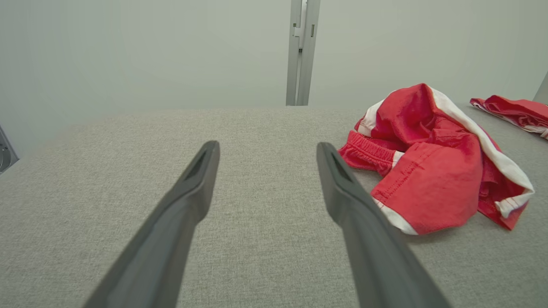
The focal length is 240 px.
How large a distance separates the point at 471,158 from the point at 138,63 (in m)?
0.812

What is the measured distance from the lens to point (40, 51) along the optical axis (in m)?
0.636

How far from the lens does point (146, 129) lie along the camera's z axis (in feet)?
1.311

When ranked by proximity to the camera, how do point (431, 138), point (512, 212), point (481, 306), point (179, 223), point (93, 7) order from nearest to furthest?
point (179, 223) < point (481, 306) < point (512, 212) < point (431, 138) < point (93, 7)

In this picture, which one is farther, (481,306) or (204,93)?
(204,93)

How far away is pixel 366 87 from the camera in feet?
2.736

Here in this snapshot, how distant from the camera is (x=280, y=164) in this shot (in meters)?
0.323

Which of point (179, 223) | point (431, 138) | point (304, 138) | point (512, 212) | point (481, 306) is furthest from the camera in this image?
point (304, 138)

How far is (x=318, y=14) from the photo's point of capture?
68.5 cm

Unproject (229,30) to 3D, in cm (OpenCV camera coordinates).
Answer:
(-13.2, -36.6, 68.5)

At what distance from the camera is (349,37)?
0.732 meters

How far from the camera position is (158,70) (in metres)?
0.718

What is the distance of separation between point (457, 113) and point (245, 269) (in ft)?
0.963

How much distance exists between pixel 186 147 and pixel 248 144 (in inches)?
3.60

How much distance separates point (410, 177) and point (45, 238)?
366 mm

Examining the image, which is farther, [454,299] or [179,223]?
[454,299]

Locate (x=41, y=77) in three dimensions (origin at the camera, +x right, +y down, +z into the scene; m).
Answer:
(-0.724, -0.237, 0.675)

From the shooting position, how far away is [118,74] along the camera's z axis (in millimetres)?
707

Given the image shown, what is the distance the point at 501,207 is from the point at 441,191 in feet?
0.219

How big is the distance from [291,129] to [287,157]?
84mm

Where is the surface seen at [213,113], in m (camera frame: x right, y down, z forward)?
(-0.117, -0.080, 0.461)

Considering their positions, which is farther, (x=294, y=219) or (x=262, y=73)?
(x=262, y=73)

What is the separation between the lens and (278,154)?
342 mm
